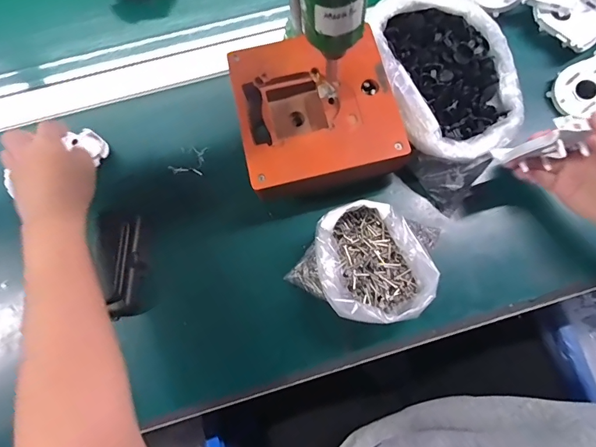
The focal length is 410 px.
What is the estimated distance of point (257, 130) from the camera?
16.21 inches

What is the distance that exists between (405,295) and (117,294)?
0.898 ft

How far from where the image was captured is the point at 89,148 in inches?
17.70

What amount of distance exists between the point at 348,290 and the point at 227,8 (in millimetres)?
377

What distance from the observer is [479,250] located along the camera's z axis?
0.413m

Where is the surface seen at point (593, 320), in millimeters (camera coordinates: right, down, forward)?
(495, 161, 652)

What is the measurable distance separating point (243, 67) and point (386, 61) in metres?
0.146

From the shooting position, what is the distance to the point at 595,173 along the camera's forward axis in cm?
33.1

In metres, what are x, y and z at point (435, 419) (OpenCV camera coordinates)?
(0.137, 0.193, 0.407)

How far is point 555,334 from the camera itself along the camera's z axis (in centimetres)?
52.7

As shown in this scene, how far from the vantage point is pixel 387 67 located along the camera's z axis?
15.86 inches

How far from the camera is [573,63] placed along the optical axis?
434 millimetres

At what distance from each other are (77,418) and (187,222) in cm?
19.6

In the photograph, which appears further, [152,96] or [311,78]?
[152,96]

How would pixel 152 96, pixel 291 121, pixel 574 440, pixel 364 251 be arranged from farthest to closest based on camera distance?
1. pixel 152 96
2. pixel 291 121
3. pixel 364 251
4. pixel 574 440

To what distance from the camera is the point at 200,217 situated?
0.438 metres

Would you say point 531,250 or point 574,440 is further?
point 531,250

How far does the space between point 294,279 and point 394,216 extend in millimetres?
121

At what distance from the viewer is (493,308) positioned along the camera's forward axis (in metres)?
0.393

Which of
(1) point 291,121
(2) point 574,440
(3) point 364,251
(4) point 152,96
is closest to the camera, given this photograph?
(2) point 574,440

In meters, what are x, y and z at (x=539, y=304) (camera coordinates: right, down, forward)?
(0.239, 0.079, 0.388)

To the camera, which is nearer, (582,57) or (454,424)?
(454,424)

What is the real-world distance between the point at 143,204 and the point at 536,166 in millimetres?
396
